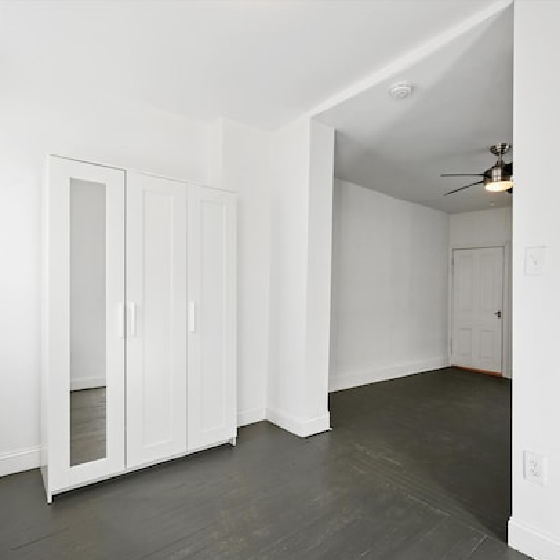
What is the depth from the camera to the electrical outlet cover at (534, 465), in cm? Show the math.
Opposite edges: (534, 452), (535, 483)
Actual span parallel to the image plane ≈ 14.9 cm
Apparent span = sqrt((535 - 534)^2 + (483 - 452)^2) = 31 px
Focal length ≈ 350 px
Depth = focal length * actual span / apparent span = 350 * 14.9 / 31 = 168.2 cm
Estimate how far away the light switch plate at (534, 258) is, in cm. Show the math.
Opposite edges: (535, 245), (535, 276)
Actual span parallel to the image plane ≈ 14.8 cm
Apparent span = 276 - 245 = 31 px
Depth = focal length * actual span / apparent span = 350 * 14.8 / 31 = 167.1 cm
